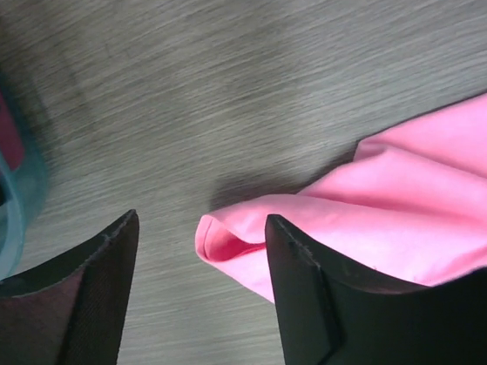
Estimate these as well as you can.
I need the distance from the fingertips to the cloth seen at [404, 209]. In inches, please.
5.6 inches
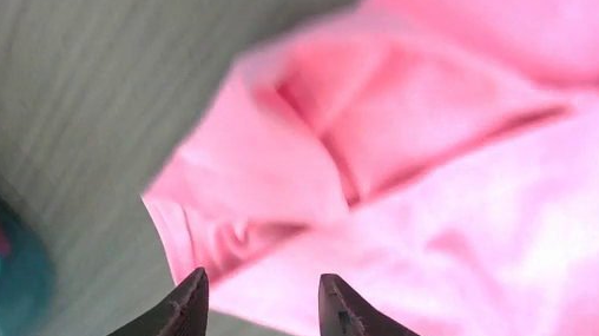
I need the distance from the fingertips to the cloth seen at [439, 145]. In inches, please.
4.0 inches
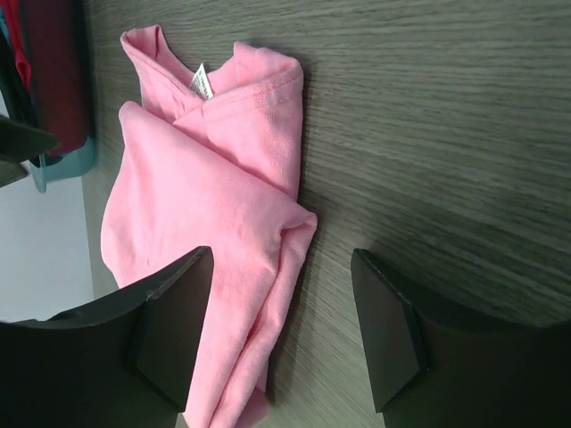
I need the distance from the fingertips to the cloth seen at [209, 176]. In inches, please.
2.8 inches
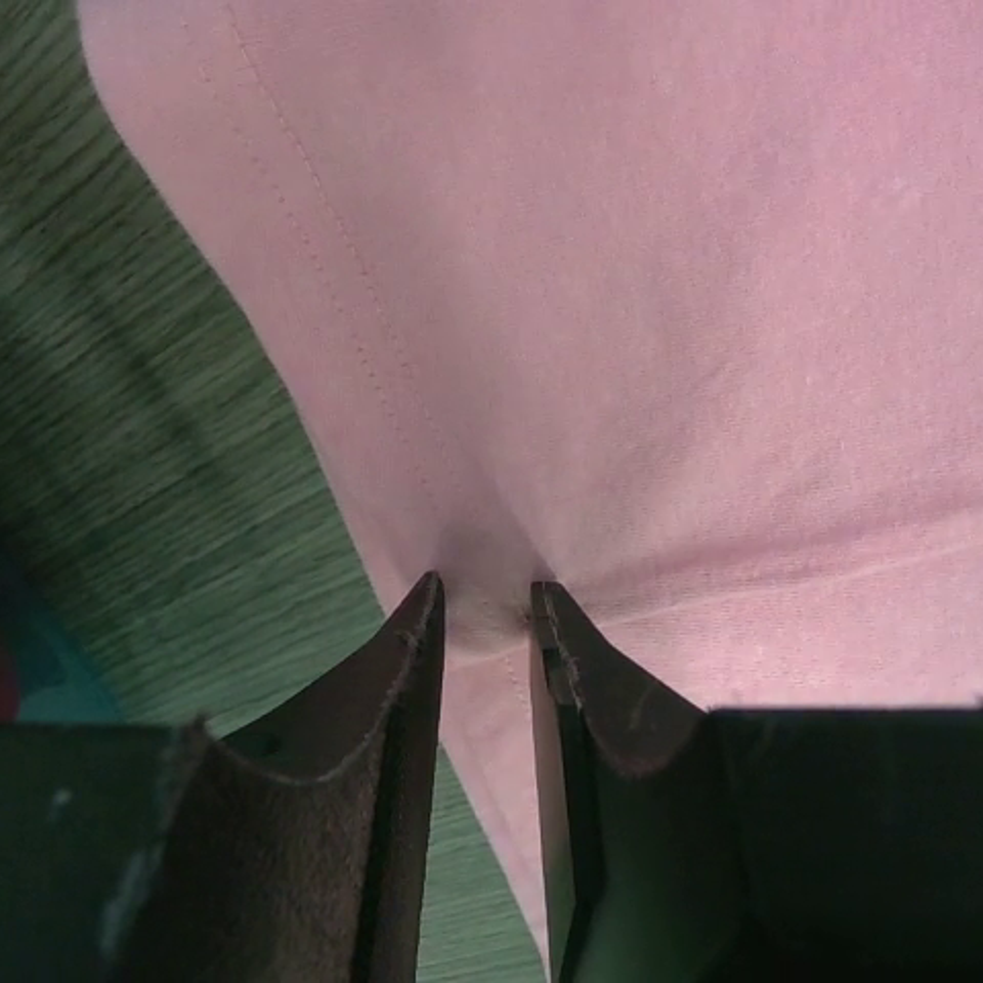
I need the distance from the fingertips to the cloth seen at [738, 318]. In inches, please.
2.6 inches
